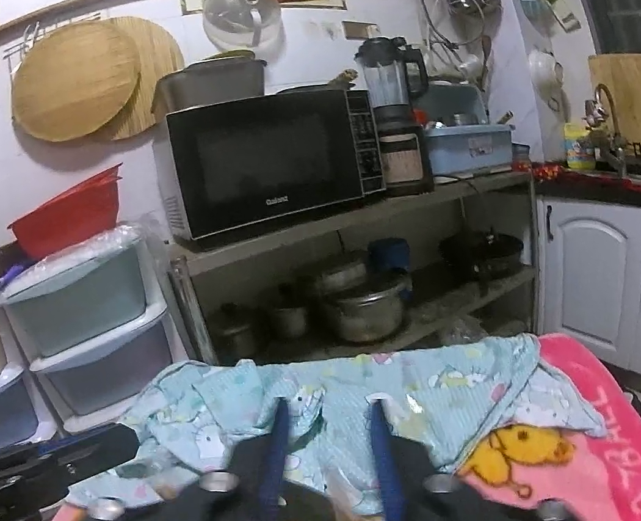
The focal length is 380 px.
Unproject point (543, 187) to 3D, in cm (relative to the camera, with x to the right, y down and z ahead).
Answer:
(78.0, -28.9, 115.2)

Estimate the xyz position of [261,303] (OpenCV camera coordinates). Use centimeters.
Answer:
(-17.9, 12.9, 112.6)

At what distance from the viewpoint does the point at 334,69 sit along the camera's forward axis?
3.890 feet

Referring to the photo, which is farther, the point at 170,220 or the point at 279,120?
the point at 170,220

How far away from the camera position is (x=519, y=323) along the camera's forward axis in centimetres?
131.3

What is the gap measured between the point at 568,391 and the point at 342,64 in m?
1.200

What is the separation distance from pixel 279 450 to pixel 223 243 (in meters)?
0.677

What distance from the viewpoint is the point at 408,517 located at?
61mm

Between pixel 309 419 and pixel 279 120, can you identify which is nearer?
pixel 309 419

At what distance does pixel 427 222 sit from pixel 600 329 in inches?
31.15

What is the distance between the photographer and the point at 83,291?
618 mm

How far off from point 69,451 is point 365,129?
844mm

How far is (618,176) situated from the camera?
99.2 centimetres

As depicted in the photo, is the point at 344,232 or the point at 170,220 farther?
the point at 344,232

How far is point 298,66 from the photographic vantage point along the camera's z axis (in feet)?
3.699

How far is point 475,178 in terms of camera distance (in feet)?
3.584

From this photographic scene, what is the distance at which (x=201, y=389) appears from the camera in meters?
0.534

